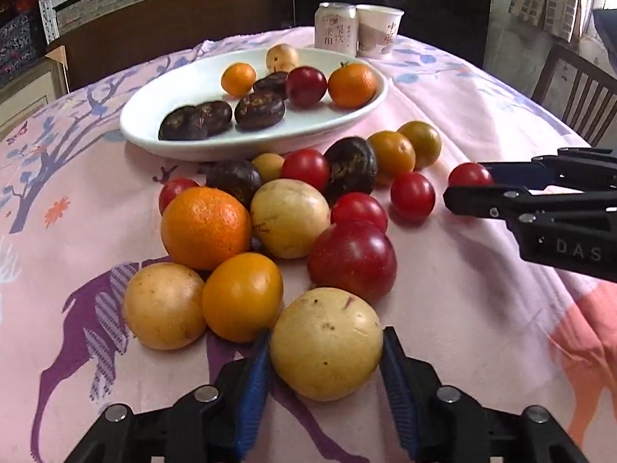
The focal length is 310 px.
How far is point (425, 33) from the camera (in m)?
1.025
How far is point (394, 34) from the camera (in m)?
0.372
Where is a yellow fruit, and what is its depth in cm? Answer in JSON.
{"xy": [326, 344], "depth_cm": 10.0}
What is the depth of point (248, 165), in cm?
16.5
